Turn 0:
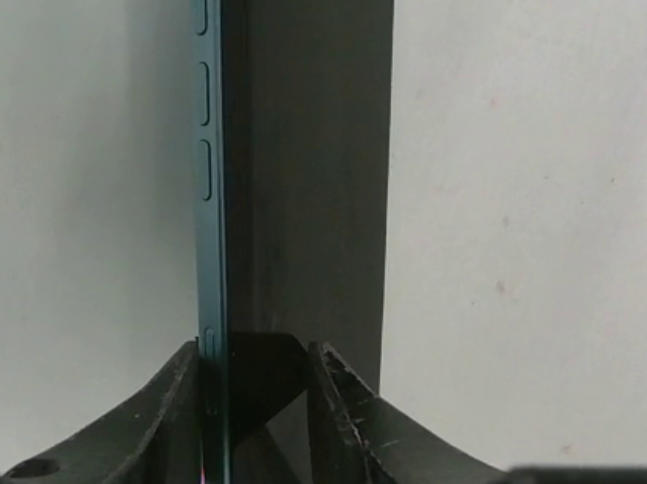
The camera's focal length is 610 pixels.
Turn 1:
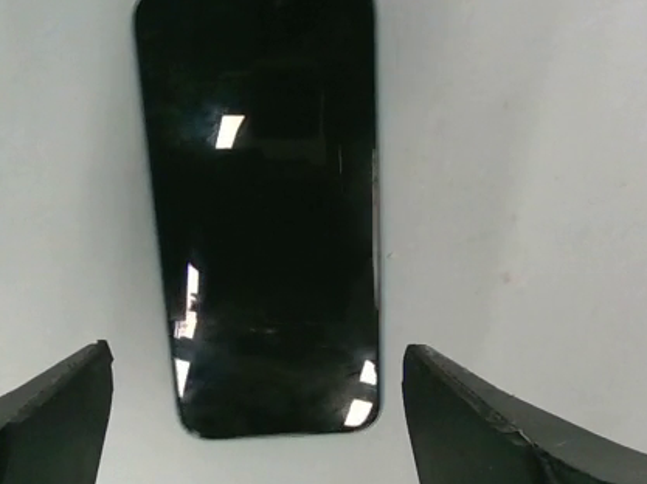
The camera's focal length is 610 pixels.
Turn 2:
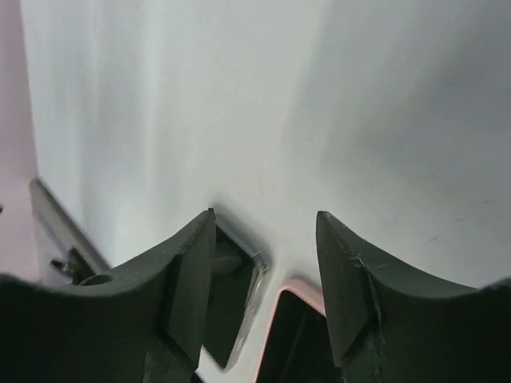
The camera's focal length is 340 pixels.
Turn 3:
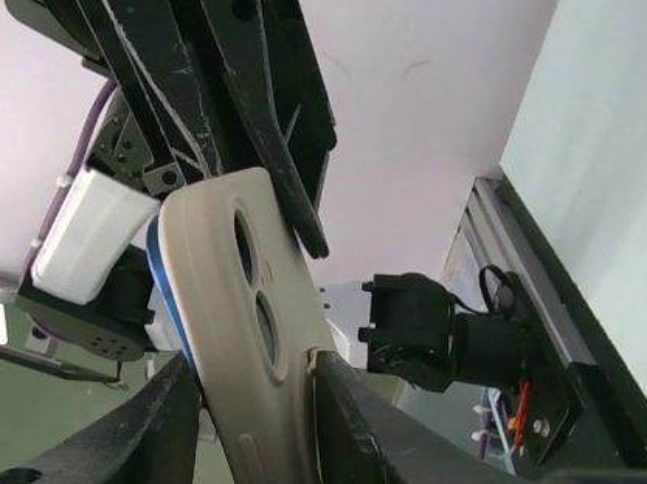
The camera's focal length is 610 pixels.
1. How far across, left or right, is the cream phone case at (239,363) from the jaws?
3 mm to the left
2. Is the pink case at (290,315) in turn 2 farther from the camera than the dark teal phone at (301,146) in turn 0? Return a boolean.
true
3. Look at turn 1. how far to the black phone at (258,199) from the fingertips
59 mm
